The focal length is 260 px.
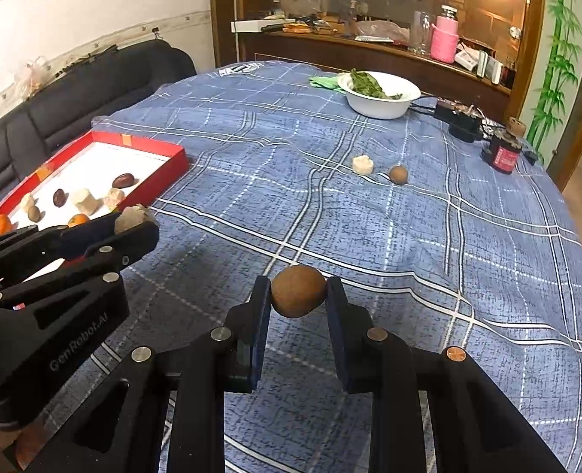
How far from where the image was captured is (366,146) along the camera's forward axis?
0.332m

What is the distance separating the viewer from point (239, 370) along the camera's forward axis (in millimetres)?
68

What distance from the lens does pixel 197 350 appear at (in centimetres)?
7.0

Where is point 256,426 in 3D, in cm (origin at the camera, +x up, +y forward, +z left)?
(-11.3, 12.7, 2.1)

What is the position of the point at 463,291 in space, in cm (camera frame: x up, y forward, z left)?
(-4.9, 18.6, -14.6)

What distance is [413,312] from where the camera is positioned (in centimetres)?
17.7

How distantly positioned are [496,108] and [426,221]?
2.098ft

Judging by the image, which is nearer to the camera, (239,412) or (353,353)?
(353,353)

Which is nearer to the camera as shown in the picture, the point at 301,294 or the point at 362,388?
the point at 362,388

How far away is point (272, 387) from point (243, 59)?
1403 mm

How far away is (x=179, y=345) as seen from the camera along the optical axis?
16.1 centimetres

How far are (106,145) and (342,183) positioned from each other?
391mm

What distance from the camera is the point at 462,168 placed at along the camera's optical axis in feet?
1.018

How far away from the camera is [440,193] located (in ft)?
0.885

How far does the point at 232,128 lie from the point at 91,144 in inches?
10.85

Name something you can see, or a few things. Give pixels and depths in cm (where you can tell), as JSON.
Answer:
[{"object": "black power strip", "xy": [463, 120], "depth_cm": 34.9}, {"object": "black sofa", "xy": [85, 87]}, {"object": "round brown fruit", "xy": [297, 291], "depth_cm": 10.8}, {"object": "green cloth", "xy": [324, 82], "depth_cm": 51.2}, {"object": "dark jar", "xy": [503, 154], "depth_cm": 29.7}]

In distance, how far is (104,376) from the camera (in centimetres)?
13.5

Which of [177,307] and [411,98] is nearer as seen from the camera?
[177,307]
